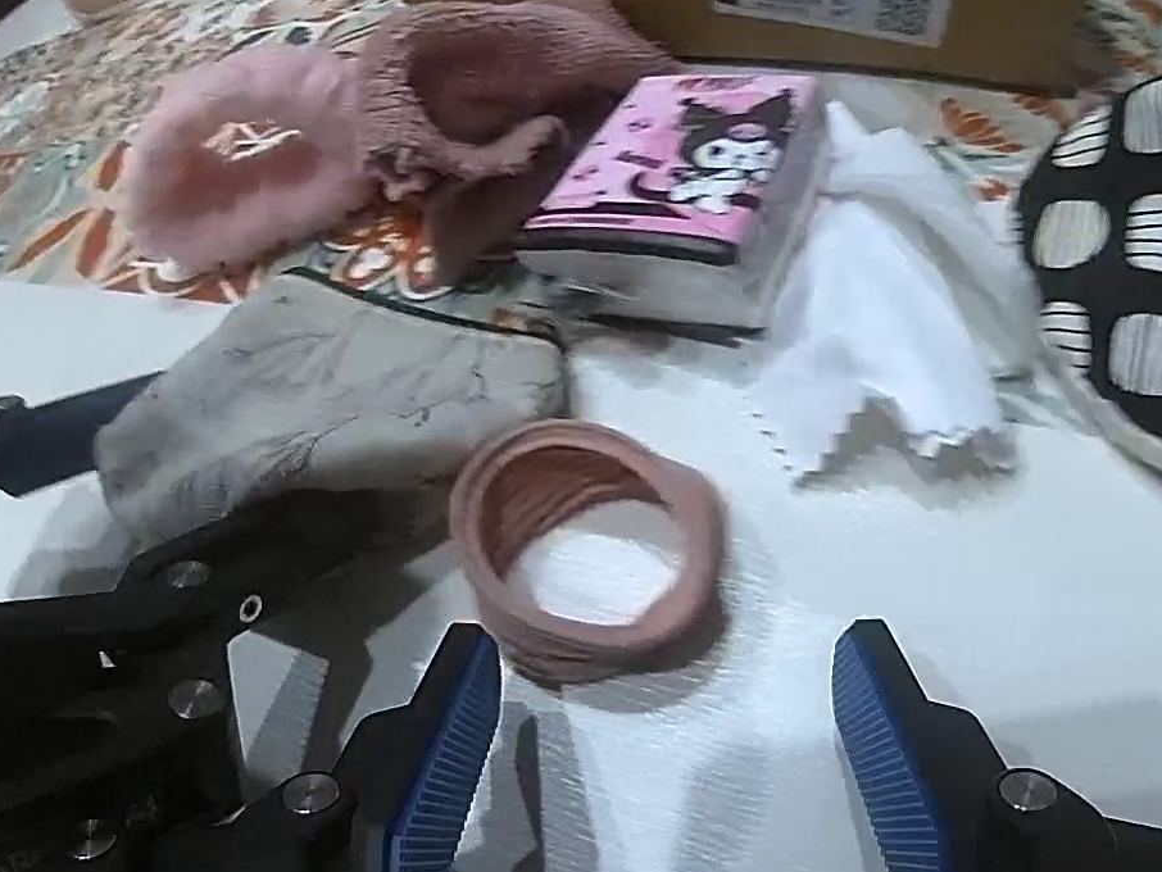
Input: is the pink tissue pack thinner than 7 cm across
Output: yes
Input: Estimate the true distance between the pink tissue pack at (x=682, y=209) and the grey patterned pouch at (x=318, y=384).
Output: That's roughly 8.5 cm.
